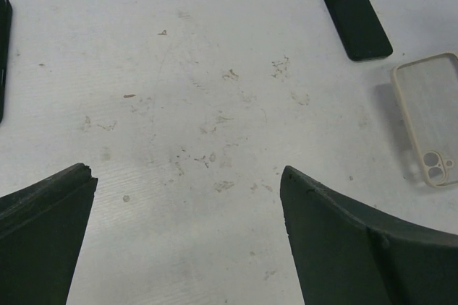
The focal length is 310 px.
Moving straight along its axis, the tool tip reaches the level of the phone case at column 434, row 91 after 191mm.
